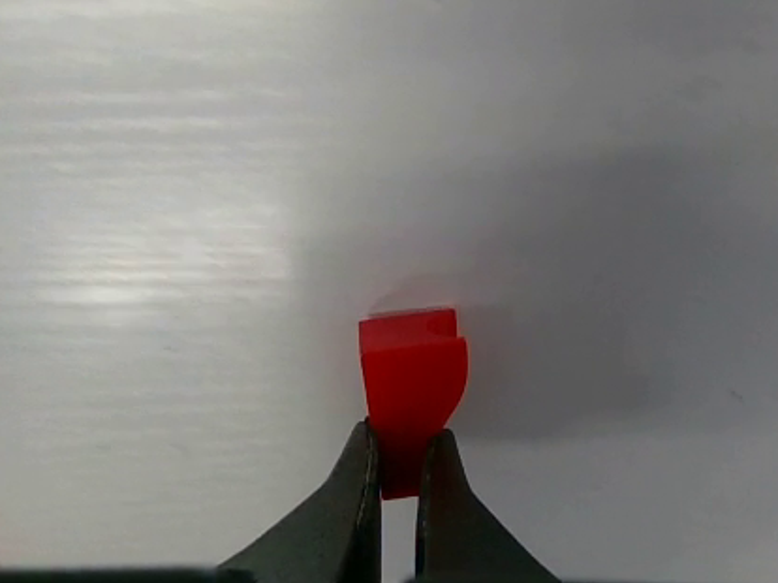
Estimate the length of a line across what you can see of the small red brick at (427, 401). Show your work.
True span ≈ 1.8 cm
Edges: (366, 409), (462, 397)
Span in pixels = √((462 - 366)² + (409 - 397)²) = 97 px
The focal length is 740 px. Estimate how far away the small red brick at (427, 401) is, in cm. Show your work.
Depth = focal length · true span / span in pixels = 740 · 1.8 / 97 = 13.7 cm
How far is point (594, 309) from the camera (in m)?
0.145
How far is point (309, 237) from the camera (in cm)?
13.6
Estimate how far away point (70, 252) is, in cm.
13.6
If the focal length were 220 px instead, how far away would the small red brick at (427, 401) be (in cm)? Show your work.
Depth = focal length · true span / span in pixels = 220 · 1.8 / 97 = 4.1 cm
